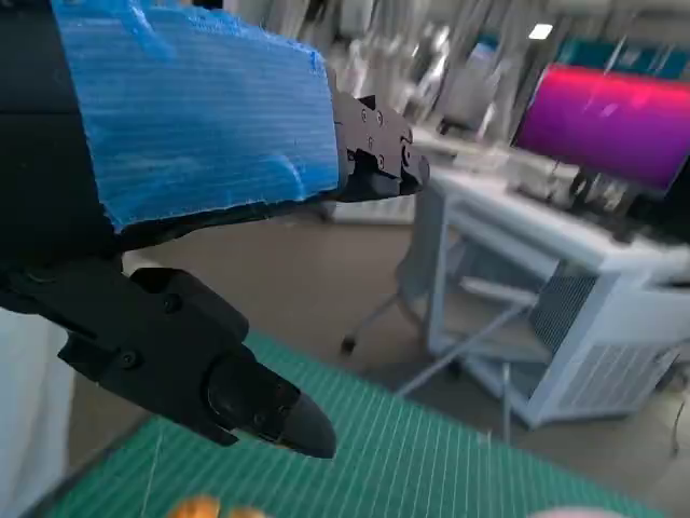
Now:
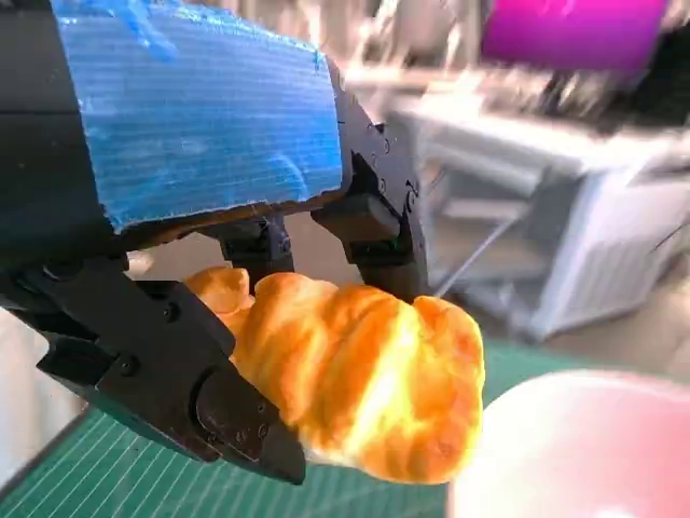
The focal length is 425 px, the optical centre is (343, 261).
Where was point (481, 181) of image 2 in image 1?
[497, 260]
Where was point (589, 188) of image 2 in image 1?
[601, 286]
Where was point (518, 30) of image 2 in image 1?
[552, 125]
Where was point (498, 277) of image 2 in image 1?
[499, 357]
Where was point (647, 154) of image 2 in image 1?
[661, 264]
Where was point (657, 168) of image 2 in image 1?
[670, 278]
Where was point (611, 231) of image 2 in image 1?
[617, 331]
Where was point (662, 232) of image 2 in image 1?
[667, 341]
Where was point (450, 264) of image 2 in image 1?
[456, 336]
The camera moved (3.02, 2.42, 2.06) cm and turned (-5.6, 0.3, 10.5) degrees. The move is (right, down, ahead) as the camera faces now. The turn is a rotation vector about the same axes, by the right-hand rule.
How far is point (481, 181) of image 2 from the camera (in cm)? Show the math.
Match in image 1: (497, 260)
Lens distortion: small
Without the rotation = (497, 260) rotated by (5.6, -0.3, -10.5) degrees = (489, 190)
Disparity in y = 190 - 181 = 9 px, too small to triangulate
Depth by eye ≈ 129.0 cm
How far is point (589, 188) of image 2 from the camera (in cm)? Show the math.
Match in image 1: (601, 286)
Lens distortion: small
Without the rotation = (601, 286) rotated by (5.6, -0.3, -10.5) degrees = (596, 197)
Disparity in y = 197 - 188 = 9 px, too small to triangulate
Depth by eye ≈ 112.5 cm
